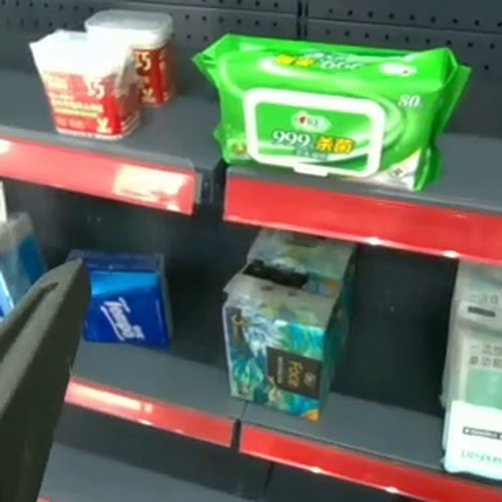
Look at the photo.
- The green wet-wipe pack at (x=336, y=109) — real length (cm)? Leave out the unit.
= 18.1
- will need to grip the green wet-wipe pack at (x=336, y=109), how wide is it
Use cm. Leave out the unit.
= 10.4
